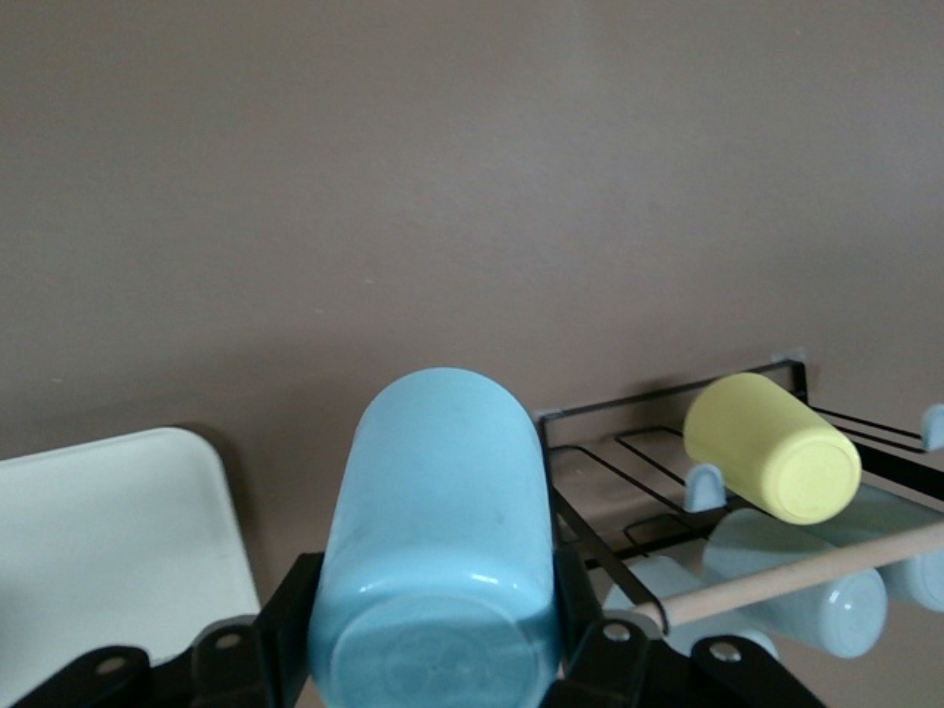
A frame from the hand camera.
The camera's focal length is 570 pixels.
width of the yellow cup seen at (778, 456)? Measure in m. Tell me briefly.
Just about 0.062 m.

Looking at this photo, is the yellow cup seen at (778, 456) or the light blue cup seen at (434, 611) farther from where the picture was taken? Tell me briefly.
the yellow cup

